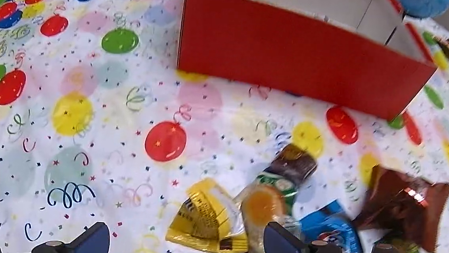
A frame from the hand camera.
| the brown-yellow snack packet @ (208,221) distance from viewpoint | 20.6 cm. |
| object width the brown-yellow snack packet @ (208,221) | 5.0 cm. |
